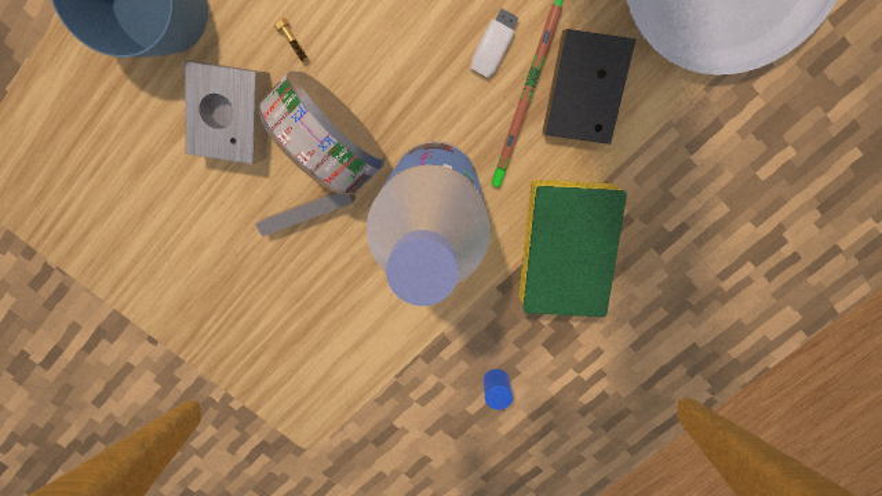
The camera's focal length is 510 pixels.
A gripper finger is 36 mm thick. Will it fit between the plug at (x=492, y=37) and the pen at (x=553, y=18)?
no
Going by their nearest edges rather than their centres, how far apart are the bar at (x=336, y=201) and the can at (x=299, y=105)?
10 mm
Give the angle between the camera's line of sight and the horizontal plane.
72 deg
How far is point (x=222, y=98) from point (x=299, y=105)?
103 mm
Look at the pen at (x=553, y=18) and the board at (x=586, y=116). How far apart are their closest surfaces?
6 mm
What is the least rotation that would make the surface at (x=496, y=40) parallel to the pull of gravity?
90 deg
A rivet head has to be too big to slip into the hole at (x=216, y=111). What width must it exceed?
24 mm
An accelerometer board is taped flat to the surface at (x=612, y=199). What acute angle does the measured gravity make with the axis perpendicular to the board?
2 deg
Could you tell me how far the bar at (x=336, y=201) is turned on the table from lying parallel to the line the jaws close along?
20 deg
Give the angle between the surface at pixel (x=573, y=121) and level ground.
0 deg
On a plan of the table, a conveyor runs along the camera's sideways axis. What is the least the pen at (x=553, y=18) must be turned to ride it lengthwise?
73 deg
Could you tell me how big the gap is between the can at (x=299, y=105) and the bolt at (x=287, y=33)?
18 mm
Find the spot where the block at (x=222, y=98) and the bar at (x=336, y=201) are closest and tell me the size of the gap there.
42 mm
